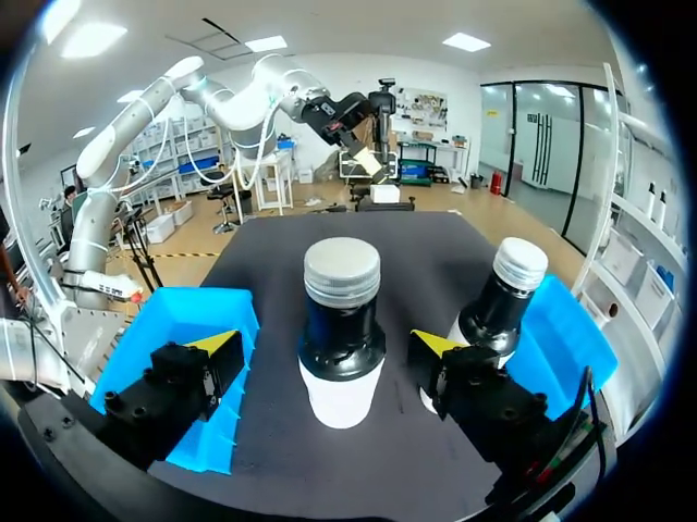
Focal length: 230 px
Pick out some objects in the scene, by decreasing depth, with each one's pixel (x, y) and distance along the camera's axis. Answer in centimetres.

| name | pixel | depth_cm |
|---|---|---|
| white box | [305, 176] | 378.5 |
| blue plastic bin | [209, 162] | 365.6 |
| white box | [207, 139] | 356.2 |
| red fire extinguisher | [497, 179] | 330.5 |
| white box | [183, 214] | 257.2 |
| white box | [379, 194] | 239.7 |
| black office chair | [223, 193] | 223.1 |
| white box | [161, 227] | 214.9 |
| black and white bottle | [492, 321] | 13.1 |
| black and white bottle | [342, 348] | 12.6 |

